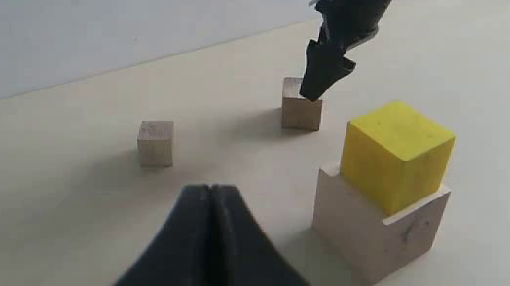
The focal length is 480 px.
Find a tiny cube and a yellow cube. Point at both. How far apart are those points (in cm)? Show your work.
Tiny cube: pixel (156, 138), depth: about 55.3 cm
Yellow cube: pixel (396, 149), depth: about 37.4 cm
Difference in the image plane: about 20.7 cm
Depth difference = 55.3 - 37.4 = 17.9 cm
Straight-line distance = sqrt(difference in the image plane^2 + depth difference^2) = sqrt(20.7^2 + 17.9^2) = 27.4 cm
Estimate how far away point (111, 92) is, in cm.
71.1
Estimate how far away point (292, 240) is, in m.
0.475
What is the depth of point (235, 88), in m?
0.711
